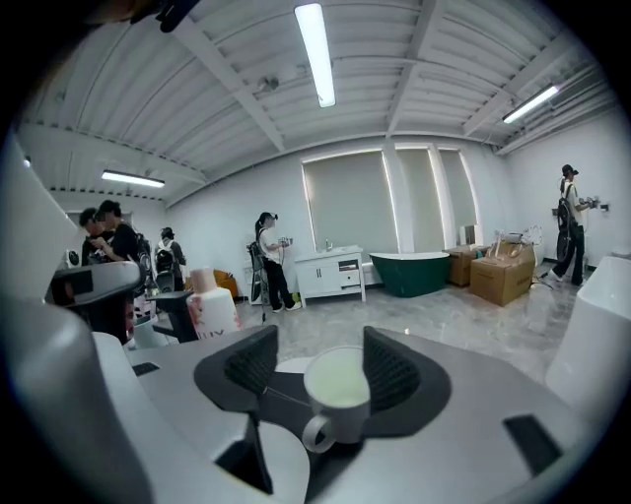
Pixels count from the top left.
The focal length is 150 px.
| farther from lens, the spot at (335, 224) or the spot at (358, 306) | The spot at (335, 224). |
| lens-to-spot at (350, 219) distance | 3.03 m. |
| the spot at (219, 143)/the spot at (439, 217) closer to camera | The spot at (219, 143). |
| depth of the spot at (359, 150) | 2.77 m. |
| measured depth of the spot at (319, 272) | 2.49 m. |
